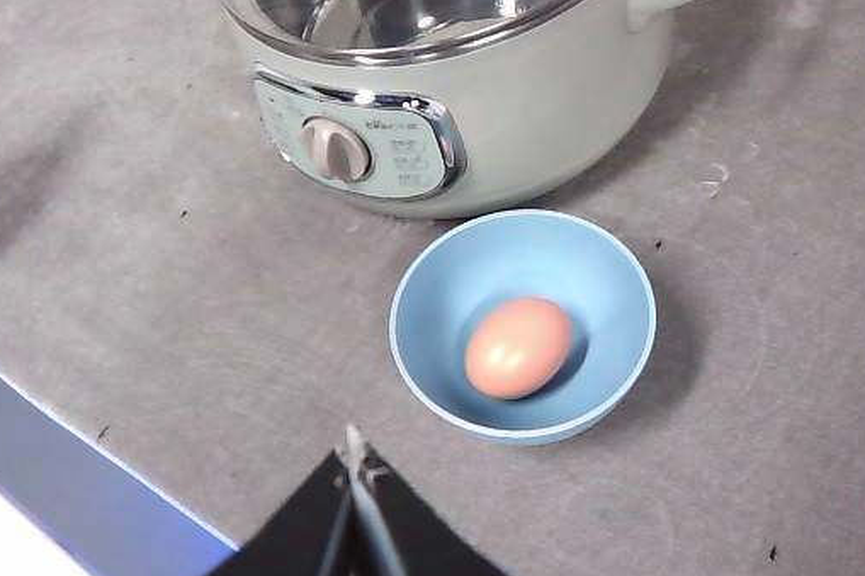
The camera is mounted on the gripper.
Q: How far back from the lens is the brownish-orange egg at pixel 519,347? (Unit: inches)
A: 14.3 in
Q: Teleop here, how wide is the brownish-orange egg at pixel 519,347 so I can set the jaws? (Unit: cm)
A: 4.3 cm
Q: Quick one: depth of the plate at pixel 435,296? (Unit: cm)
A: 39.1 cm
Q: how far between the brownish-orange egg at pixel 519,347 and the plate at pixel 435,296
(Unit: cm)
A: 5.2 cm
